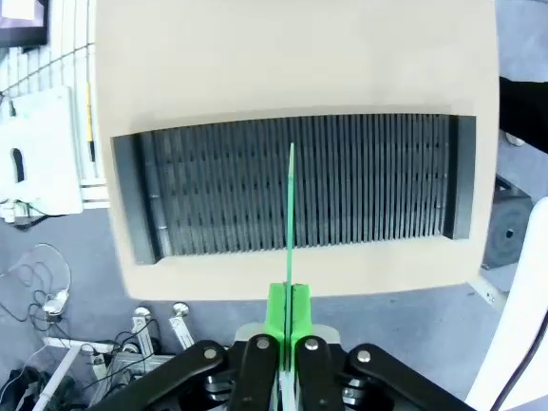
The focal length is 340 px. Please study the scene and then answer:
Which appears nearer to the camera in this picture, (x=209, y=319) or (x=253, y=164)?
(x=253, y=164)

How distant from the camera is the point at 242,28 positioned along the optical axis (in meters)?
0.40

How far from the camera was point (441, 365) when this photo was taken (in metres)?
1.70

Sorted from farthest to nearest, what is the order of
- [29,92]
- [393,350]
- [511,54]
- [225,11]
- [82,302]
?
[393,350] > [82,302] > [511,54] > [29,92] > [225,11]

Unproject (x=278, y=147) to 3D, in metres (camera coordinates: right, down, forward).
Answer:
(0.006, -0.074, 0.428)

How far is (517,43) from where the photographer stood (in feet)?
3.87

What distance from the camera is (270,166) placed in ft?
1.43

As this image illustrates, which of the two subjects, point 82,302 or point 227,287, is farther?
point 82,302

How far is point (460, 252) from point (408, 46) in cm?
33.6

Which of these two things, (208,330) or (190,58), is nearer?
(190,58)

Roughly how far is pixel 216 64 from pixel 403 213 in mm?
327

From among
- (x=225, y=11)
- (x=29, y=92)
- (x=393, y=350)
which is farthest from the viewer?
(x=393, y=350)

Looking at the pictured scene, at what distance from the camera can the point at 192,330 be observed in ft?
5.17

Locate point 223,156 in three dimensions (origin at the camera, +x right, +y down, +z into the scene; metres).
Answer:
(-0.065, -0.063, 0.430)

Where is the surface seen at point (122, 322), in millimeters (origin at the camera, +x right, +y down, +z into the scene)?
(-780, 596, 1558)

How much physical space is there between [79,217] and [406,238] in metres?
1.45

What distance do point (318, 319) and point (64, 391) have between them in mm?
1691

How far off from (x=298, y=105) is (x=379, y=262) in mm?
262

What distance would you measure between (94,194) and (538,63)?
6.201 feet

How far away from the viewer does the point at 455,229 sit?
0.44 m

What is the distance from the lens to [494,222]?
3.301 feet

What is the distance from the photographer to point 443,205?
44.8 cm

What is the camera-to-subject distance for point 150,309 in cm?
154.1
